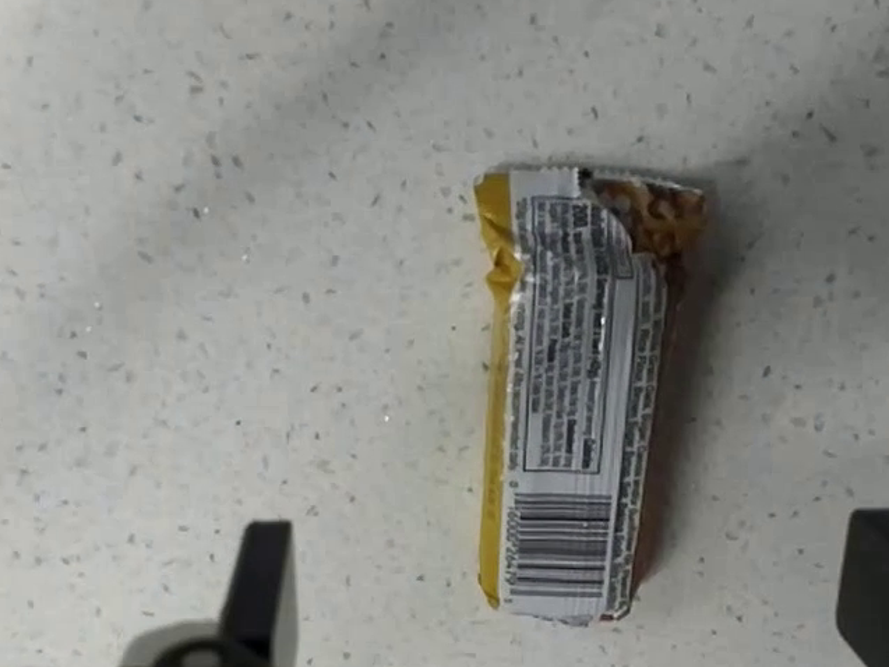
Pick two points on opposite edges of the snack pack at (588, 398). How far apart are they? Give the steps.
Real size ≈ 12.0 cm
Endpoints: (588, 169), (588, 624)
Apparent size = 624 − 169 = 455 px
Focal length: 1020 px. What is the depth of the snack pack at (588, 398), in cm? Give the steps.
Depth = focal length × real size / apparent size = 1020 × 12.0 / 455 = 26.9 cm
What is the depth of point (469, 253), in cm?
26.0
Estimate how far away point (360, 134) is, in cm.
24.8
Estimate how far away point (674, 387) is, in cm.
27.5
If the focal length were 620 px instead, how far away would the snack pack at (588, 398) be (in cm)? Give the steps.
Depth = focal length × real size / apparent size = 620 × 12.0 / 455 = 16.4 cm
